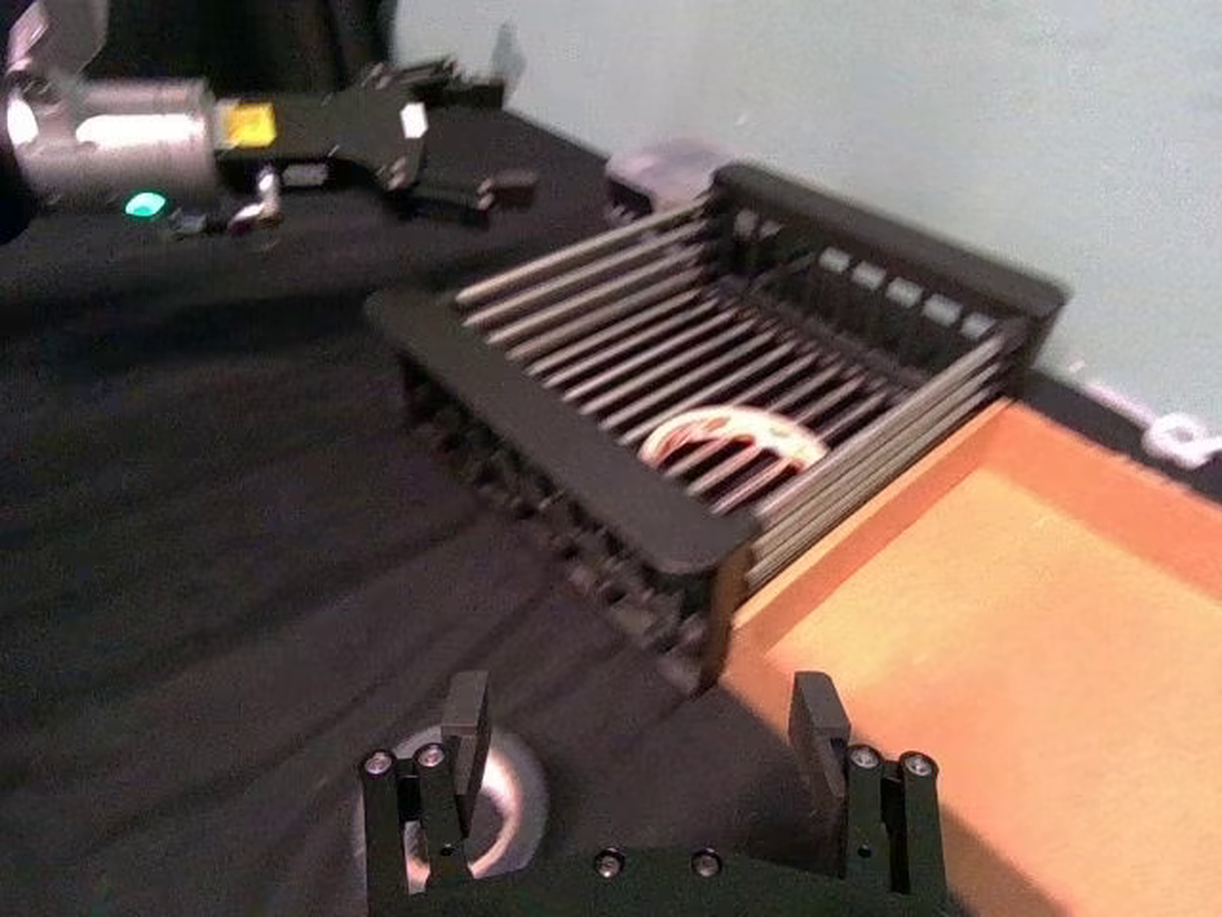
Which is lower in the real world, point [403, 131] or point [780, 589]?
point [780, 589]
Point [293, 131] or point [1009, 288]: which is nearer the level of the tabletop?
point [1009, 288]
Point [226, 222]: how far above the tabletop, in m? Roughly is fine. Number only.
0.10
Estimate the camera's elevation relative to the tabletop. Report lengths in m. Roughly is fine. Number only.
0.26
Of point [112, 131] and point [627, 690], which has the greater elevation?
point [112, 131]
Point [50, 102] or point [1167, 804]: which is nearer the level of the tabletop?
point [1167, 804]
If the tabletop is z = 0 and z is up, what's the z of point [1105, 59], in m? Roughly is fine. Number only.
0.16
